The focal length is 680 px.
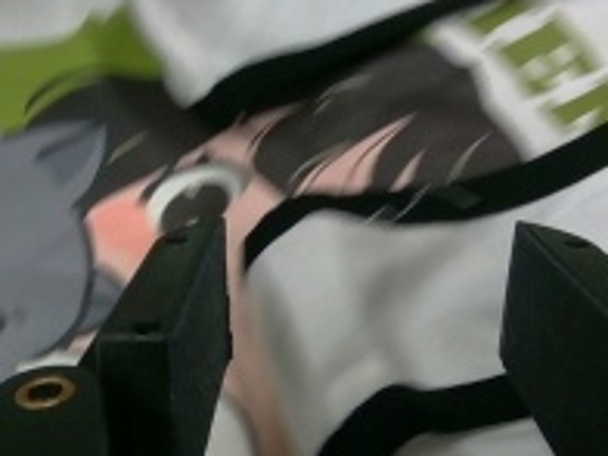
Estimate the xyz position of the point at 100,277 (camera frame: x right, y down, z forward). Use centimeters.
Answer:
(-4.2, 1.0, 14.1)

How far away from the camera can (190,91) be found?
15.1cm

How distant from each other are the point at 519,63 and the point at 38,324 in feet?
0.435

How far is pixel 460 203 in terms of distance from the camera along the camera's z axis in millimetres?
154

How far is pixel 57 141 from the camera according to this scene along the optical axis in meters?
0.158

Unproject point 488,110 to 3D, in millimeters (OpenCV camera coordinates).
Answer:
(46, -29, 168)

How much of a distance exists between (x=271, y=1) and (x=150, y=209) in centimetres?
6.8

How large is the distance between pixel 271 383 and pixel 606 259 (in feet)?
0.226

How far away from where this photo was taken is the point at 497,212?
0.503 feet

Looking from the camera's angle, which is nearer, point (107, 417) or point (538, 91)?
point (107, 417)

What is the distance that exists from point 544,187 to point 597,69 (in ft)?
0.140

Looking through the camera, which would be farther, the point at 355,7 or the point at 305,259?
the point at 355,7

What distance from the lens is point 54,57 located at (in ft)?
0.559

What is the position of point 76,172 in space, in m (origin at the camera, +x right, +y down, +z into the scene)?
(-0.052, -0.013, 0.154)

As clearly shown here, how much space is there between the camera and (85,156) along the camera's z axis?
156 millimetres

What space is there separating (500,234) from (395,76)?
5.0 cm

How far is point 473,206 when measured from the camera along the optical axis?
0.154 m

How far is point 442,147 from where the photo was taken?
162mm

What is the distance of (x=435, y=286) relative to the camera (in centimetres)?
14.3

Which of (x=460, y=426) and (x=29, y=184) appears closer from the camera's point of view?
(x=460, y=426)

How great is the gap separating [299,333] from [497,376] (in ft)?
0.130

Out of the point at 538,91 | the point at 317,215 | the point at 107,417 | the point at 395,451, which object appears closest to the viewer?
the point at 107,417

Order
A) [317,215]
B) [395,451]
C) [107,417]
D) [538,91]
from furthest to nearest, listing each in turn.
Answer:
[538,91] → [317,215] → [395,451] → [107,417]
